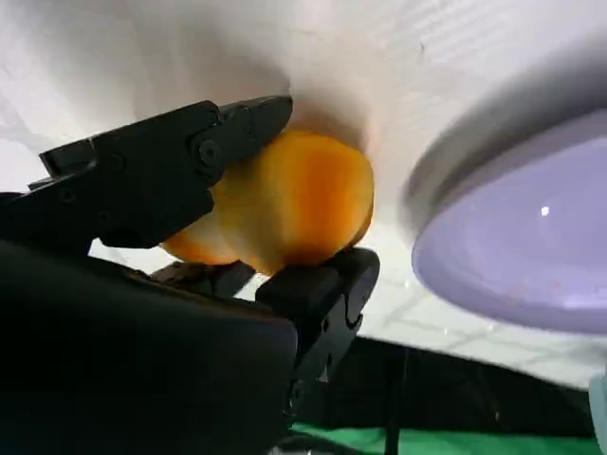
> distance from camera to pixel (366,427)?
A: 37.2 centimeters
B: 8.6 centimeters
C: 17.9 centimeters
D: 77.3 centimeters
D
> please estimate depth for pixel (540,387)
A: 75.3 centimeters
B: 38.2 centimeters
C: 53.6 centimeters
A
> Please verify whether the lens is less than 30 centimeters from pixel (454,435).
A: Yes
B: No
B
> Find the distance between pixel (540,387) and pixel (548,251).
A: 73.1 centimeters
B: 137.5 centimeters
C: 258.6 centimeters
A
